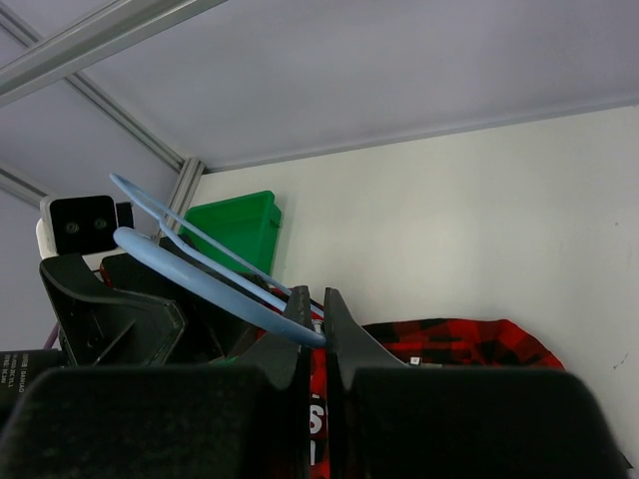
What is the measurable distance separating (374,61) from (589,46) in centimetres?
31.8

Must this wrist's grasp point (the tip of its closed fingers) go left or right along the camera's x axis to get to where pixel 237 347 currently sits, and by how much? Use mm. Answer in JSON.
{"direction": "left", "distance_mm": 51}

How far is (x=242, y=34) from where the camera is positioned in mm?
673

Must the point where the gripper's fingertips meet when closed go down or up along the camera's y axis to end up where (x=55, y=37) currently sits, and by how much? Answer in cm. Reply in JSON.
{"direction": "up", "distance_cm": 22.0}

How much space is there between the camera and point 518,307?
0.54 meters

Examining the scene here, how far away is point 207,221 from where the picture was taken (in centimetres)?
92.4

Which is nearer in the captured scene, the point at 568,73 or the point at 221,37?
the point at 568,73

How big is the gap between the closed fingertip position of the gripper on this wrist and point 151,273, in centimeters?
16.2

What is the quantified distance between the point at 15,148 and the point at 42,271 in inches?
27.47

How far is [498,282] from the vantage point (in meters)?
0.57

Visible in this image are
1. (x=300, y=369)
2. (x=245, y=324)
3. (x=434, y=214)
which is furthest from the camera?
(x=434, y=214)

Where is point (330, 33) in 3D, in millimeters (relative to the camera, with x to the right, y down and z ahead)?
(12, -344, 635)

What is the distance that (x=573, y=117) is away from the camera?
2.116 ft

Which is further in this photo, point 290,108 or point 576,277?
point 290,108

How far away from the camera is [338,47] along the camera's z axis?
65.6 centimetres

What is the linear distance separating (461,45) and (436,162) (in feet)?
0.66

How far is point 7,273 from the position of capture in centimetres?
71.0

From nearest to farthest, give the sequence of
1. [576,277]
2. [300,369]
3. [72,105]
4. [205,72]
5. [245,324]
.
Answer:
[300,369]
[245,324]
[576,277]
[205,72]
[72,105]

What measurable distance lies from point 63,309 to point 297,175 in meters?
0.71

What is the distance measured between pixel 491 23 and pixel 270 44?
14.16 inches

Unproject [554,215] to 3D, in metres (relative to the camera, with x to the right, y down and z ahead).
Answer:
(0.347, -0.043, 0.581)

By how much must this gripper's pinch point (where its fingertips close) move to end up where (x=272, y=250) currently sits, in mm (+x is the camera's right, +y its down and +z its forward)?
(-102, -5, 646)

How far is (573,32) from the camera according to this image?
55.2cm

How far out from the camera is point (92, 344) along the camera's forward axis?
0.21 metres

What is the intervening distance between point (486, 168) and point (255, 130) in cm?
51.2

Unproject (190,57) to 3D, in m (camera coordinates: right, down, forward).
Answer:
(-0.255, -0.357, 0.742)

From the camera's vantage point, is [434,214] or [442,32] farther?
[434,214]
